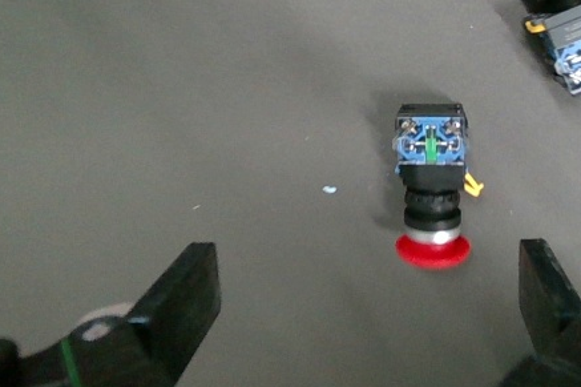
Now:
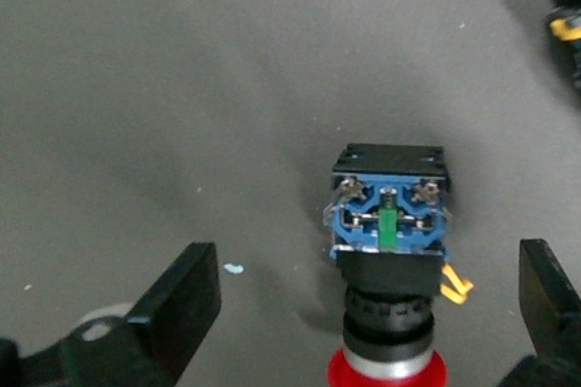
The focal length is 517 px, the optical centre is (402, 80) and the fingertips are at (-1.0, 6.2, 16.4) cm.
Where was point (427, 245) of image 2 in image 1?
[455, 159]
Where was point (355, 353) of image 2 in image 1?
[413, 227]
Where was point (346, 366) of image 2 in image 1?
[406, 240]
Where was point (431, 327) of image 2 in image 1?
[459, 213]
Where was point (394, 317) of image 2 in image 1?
[436, 204]
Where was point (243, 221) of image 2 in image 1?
[336, 157]
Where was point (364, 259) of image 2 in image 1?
[417, 169]
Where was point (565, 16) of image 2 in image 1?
[531, 19]
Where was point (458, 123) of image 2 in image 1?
[470, 87]
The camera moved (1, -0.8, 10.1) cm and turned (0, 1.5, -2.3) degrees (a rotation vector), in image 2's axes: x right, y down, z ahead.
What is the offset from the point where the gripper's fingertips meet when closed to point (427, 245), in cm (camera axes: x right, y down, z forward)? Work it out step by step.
Same point in image 1: (455, 159)
Lens distortion: small
Corrected for the turn = (455, 159) rotated by (0, -1.5, 2.3) degrees = (438, 161)
Parallax in y = 161 - 245 = -84 px
Pixels from centre = 161 - 80 = 81 px
Depth = (focal length * move down - pixels from centre * move ahead) / parallax = (517 * (-0.8) - 81 * 10.1) / (-84) = (-413.6 - 818.1) / (-84) = -1231.7 / (-84) = 14.7 cm
Right of the camera = (x - centre x) * depth / focal length = (427 - 402) * 14.7 / 517 = 0.7 cm
Down from the camera = (y - centre y) * depth / focal length = (245 - 80) * 14.7 / 517 = 4.7 cm
From the fingertips = (right, down, depth) - fingertips = (0.7, 4.7, 14.7) - (-1.0, 6.2, 16.4) = (1.7, -1.5, -1.7) cm
Between the fingers? maybe
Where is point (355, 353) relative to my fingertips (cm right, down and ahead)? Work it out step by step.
Same point in image 1: (413, 227)
Lens distortion: small
Corrected for the turn = (413, 227) rotated by (0, -1.5, 2.3) degrees = (394, 227)
Parallax in y = 227 - 353 = -126 px
Pixels from centre = 227 - 80 = 147 px
Depth = (focal length * move down - pixels from centre * move ahead) / parallax = (517 * (-0.8) - 147 * 10.1) / (-126) = (-413.6 - 1484.7) / (-126) = -1898.3 / (-126) = 15.1 cm
Right of the camera = (x - centre x) * depth / focal length = (355 - 402) * 15.1 / 517 = -1.4 cm
Down from the camera = (y - centre y) * depth / focal length = (353 - 80) * 15.1 / 517 = 8.0 cm
From the fingertips = (right, down, depth) - fingertips = (-1.4, 8.0, 15.1) - (-1.0, 6.2, 16.4) = (-0.4, 1.8, -1.3) cm
Between the fingers? maybe
